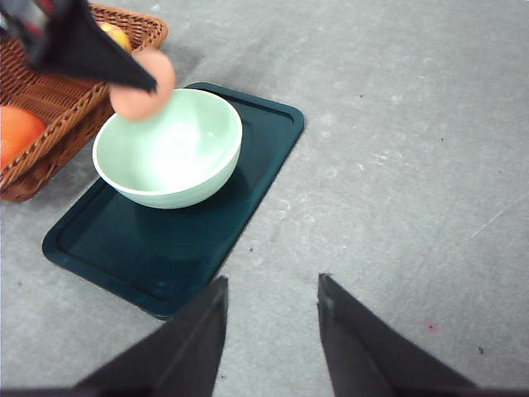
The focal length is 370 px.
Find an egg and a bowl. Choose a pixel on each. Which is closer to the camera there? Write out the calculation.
Egg: at (135, 103), depth ≈ 30.1 cm
Bowl: at (168, 160), depth ≈ 38.5 cm
Depths: 30.1 < 38.5
Closer: egg
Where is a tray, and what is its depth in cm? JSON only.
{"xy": [153, 256], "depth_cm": 33.6}
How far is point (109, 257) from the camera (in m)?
0.338
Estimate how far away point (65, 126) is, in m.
0.359
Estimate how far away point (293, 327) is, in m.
0.298
